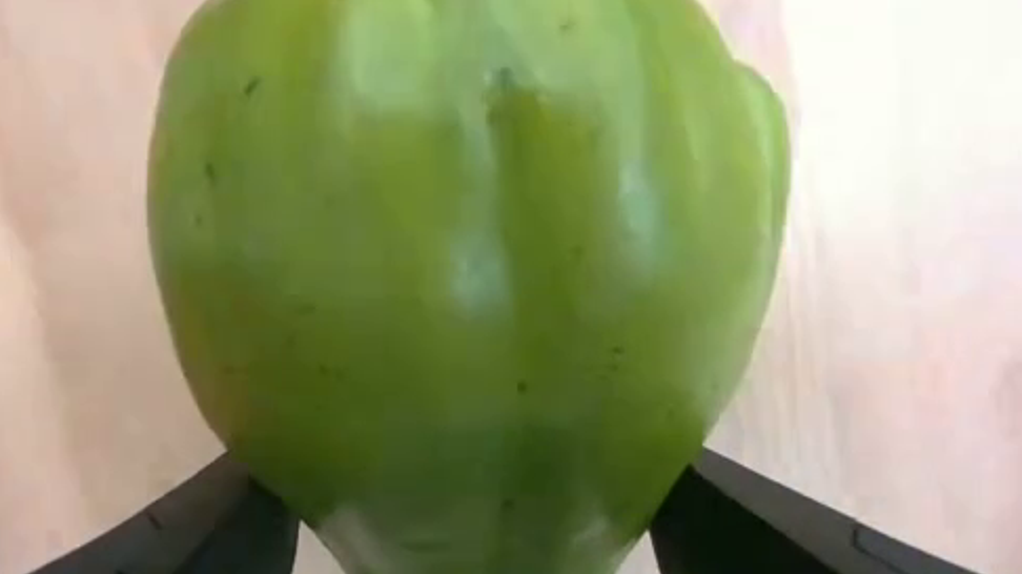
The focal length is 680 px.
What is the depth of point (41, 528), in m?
0.19
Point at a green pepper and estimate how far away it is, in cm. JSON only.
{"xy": [469, 297], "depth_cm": 6.3}
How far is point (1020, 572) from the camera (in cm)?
14.8
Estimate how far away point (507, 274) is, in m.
0.06
